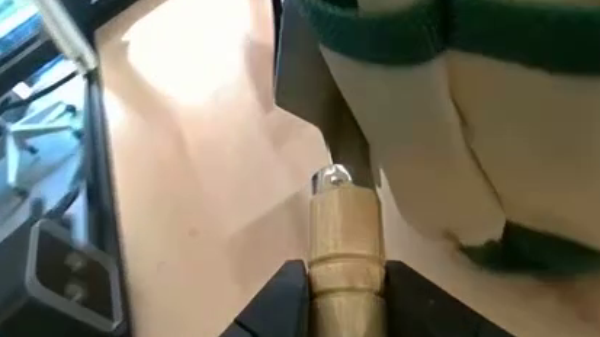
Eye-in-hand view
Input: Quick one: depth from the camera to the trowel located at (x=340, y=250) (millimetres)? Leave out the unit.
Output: 93
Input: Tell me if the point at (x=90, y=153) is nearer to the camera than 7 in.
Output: No
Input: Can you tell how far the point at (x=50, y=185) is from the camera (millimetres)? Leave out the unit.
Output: 2241
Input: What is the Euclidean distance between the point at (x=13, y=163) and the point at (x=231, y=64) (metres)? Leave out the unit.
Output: 2.587
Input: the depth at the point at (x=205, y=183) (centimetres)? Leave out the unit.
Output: 25.5
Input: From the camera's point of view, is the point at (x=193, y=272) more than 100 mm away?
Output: Yes
